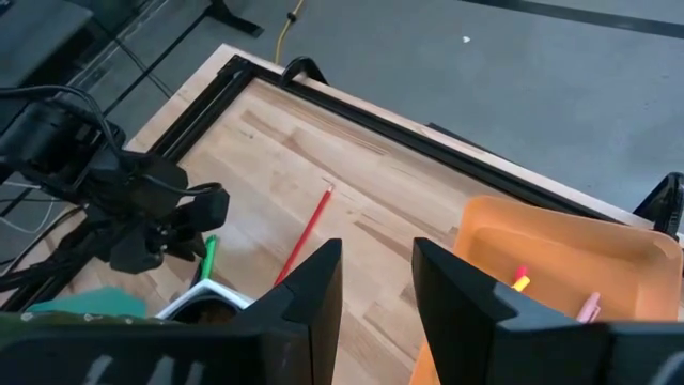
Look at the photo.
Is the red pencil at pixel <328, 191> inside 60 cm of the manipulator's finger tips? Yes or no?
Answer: Yes
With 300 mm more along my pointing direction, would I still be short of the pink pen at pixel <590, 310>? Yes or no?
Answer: No
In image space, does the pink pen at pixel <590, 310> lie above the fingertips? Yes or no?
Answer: No
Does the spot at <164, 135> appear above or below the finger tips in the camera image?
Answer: Above
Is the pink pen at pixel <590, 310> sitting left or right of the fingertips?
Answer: right
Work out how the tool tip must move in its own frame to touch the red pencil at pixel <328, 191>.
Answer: Left: 4.1 cm, down: 13.2 cm, forward: 40.8 cm
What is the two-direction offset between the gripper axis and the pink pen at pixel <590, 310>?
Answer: Right: 23.9 cm, down: 18.2 cm
